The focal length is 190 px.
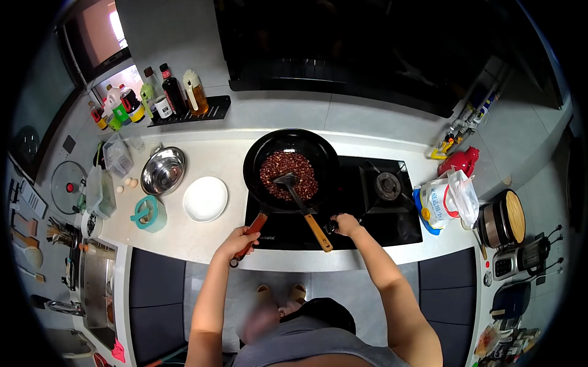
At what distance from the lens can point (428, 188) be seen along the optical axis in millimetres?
663

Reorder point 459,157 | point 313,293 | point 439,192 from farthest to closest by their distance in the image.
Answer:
1. point 313,293
2. point 459,157
3. point 439,192

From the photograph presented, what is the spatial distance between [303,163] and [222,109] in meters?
0.386

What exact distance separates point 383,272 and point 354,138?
68.5 cm

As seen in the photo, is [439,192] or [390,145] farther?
[390,145]

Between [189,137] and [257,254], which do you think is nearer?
[257,254]

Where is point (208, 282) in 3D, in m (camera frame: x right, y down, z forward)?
(-0.193, 0.220, 0.353)

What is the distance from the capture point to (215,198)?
26.67 inches

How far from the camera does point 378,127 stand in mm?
820

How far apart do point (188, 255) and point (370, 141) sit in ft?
3.265

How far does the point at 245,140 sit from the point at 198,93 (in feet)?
1.166

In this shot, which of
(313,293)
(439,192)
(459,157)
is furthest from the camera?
(313,293)

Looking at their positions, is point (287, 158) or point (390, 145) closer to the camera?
point (287, 158)

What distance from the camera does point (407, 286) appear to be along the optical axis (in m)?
0.310

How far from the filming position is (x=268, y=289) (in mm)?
1216

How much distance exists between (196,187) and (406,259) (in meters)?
0.905

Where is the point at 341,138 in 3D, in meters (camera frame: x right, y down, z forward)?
(0.234, -0.227, 0.888)

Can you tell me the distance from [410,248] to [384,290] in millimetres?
448

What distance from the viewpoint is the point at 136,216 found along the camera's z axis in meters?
0.583

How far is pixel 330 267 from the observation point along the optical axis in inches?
24.95

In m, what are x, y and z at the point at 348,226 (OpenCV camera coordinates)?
(0.166, 0.127, 0.548)

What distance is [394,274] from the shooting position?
0.367m

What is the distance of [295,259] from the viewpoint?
24.97 inches
